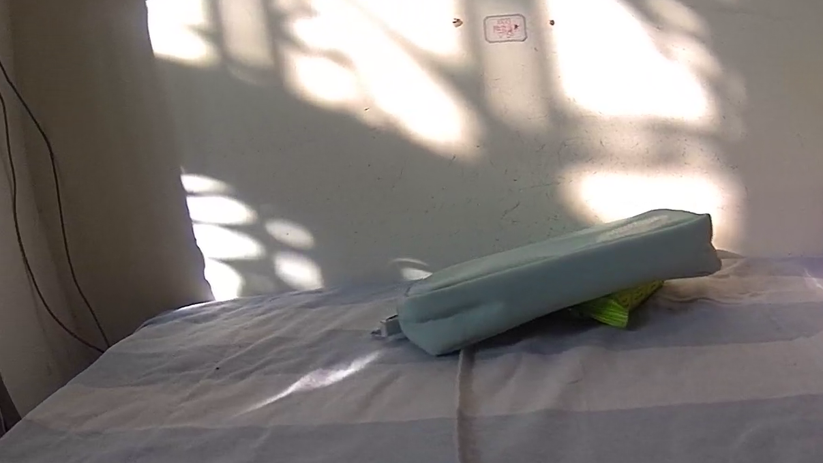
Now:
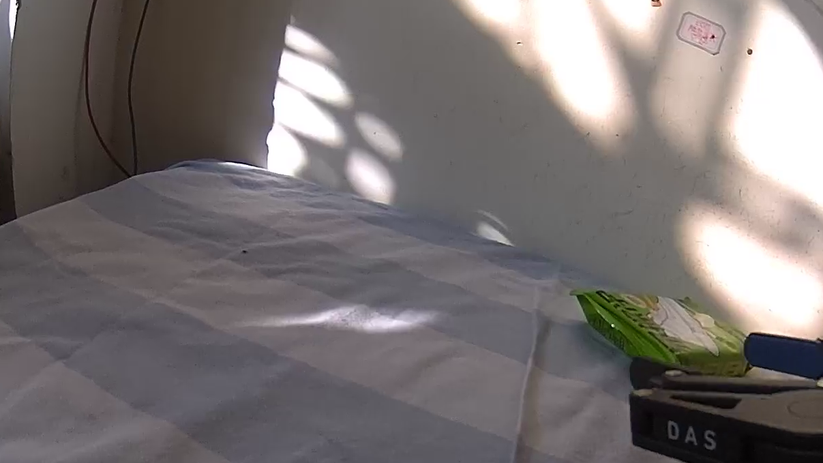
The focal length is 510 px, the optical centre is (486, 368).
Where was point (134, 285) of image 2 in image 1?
[139, 425]
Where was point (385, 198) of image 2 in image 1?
[317, 283]
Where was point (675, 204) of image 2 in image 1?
[551, 179]
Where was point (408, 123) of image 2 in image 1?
[308, 214]
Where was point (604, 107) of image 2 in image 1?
[455, 128]
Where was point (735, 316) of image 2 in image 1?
hidden
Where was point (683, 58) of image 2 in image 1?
[500, 56]
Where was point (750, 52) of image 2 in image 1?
[552, 22]
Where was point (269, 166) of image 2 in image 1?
[216, 297]
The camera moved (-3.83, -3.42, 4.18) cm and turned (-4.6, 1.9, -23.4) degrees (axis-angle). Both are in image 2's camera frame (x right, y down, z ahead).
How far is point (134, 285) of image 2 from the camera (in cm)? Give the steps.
Same point in image 1: (139, 425)
Lens distortion: too large to triangulate
Depth: about 22.3 cm
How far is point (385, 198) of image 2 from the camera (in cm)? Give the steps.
Same point in image 1: (317, 283)
Lens distortion: too large to triangulate
Depth: about 41.9 cm
